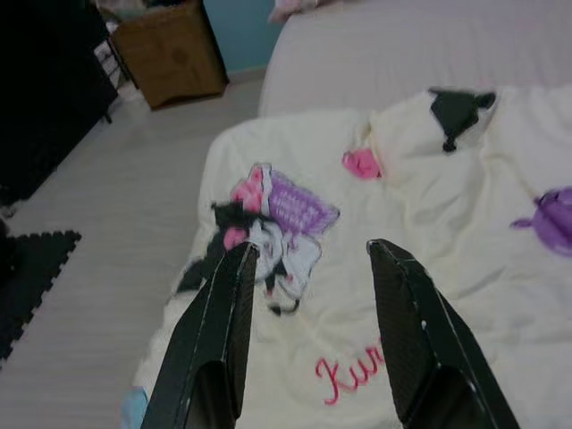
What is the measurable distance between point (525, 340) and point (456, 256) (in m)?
0.114

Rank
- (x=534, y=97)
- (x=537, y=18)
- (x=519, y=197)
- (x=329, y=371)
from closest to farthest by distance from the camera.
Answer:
(x=329, y=371)
(x=519, y=197)
(x=534, y=97)
(x=537, y=18)

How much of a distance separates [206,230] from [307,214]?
0.556ft

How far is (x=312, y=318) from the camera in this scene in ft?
1.430

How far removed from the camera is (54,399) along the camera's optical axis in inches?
35.13

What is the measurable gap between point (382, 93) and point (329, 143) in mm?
259

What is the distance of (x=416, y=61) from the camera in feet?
2.719

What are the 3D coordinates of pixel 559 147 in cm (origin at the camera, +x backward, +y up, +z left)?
(-50.2, 9.6, -37.2)

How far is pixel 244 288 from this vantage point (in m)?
0.088

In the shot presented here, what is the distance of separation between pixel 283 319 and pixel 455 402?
38.8 centimetres

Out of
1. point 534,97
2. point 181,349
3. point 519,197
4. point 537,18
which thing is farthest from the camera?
point 537,18

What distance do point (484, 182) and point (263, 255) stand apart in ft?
1.045

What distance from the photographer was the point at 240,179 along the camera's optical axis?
0.596 meters

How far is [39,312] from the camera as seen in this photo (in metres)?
1.100

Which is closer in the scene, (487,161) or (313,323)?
(313,323)

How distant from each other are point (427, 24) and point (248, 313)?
40.68 inches

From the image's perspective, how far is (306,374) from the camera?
39.8 cm

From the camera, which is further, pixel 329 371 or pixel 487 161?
pixel 487 161

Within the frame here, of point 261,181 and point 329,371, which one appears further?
point 261,181

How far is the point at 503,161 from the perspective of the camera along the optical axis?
509mm

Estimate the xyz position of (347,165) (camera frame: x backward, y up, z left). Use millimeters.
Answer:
(-562, 79, -88)

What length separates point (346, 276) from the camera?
0.458 metres

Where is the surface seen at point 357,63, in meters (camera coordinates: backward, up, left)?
(-0.872, 0.370, -0.161)
